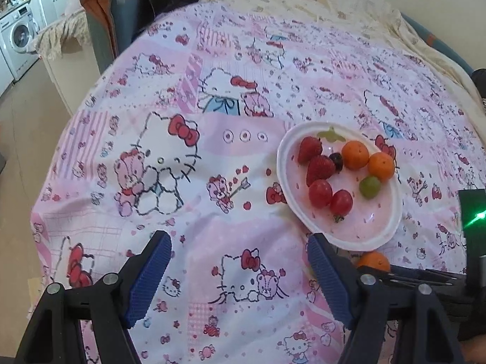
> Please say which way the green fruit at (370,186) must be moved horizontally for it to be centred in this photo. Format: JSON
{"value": "left"}
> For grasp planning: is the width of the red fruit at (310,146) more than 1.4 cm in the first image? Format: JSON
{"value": true}
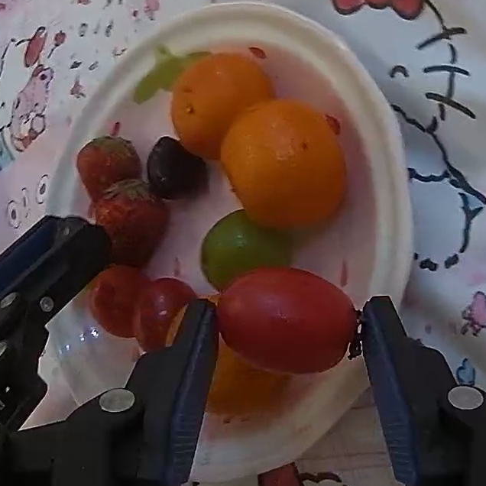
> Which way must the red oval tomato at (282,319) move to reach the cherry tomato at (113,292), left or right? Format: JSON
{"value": "left"}
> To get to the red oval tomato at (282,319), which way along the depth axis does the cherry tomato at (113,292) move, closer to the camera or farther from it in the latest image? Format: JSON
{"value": "closer"}
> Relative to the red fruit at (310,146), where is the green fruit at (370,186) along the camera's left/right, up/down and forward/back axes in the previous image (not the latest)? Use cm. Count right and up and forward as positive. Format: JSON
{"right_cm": 8.5, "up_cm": -5.3, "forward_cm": -1.3}
